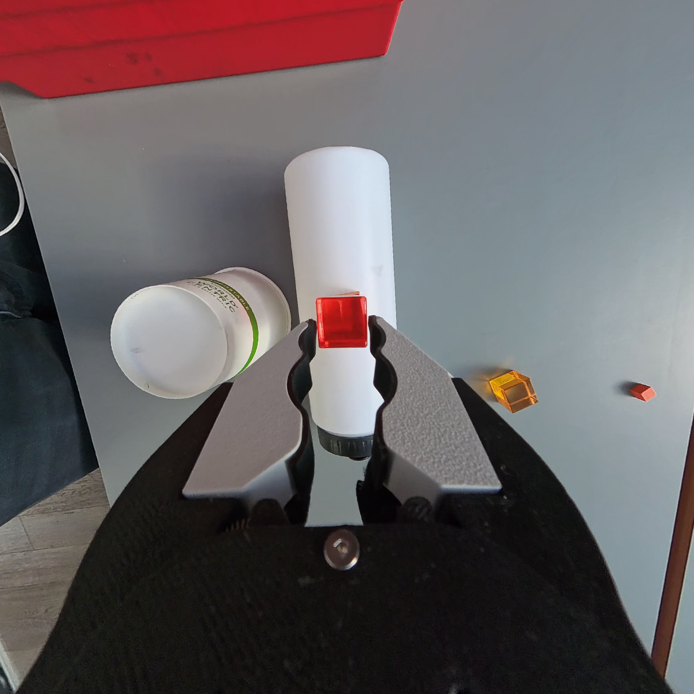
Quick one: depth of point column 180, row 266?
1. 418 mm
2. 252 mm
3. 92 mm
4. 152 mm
2. 252 mm
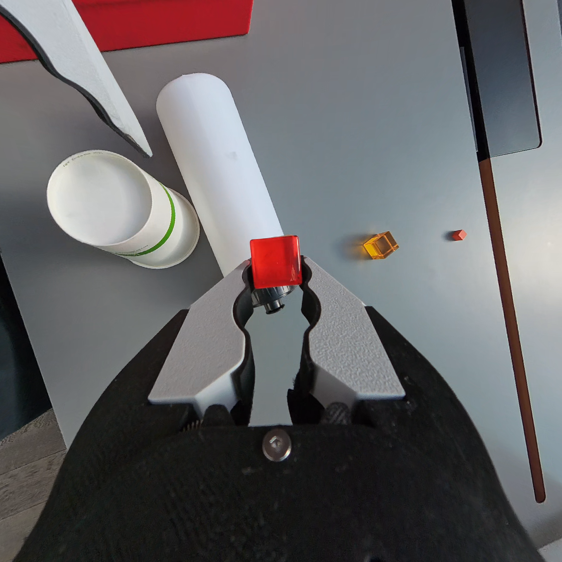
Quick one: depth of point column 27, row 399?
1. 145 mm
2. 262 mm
2. 262 mm
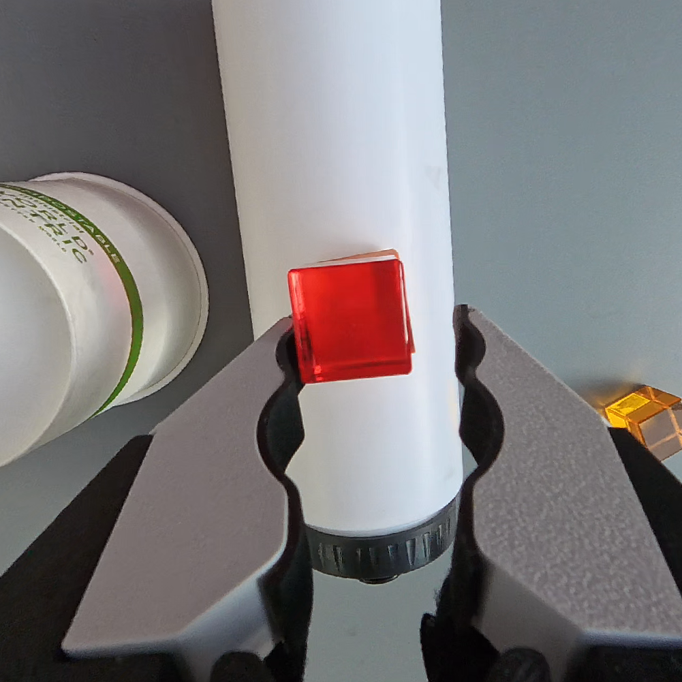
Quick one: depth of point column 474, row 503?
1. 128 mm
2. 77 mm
2. 77 mm
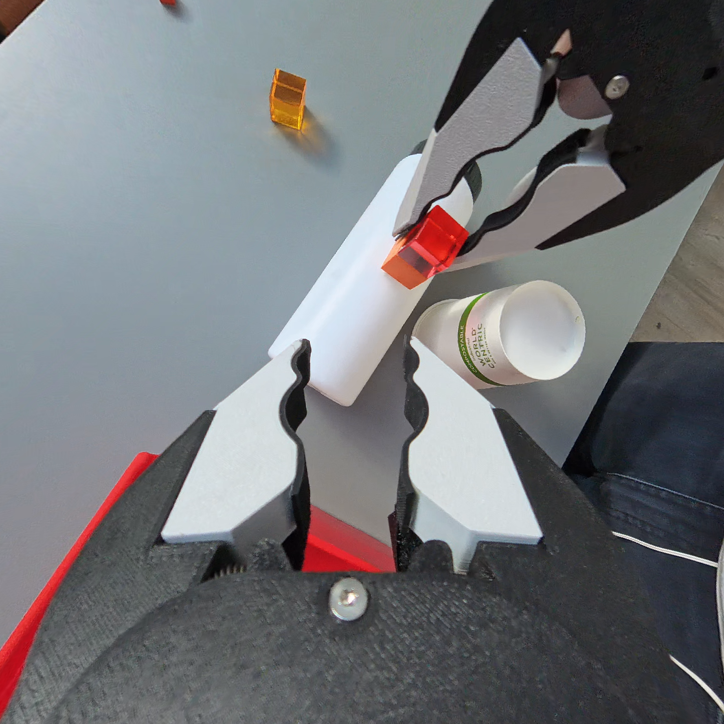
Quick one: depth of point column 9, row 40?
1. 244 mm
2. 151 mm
1. 244 mm
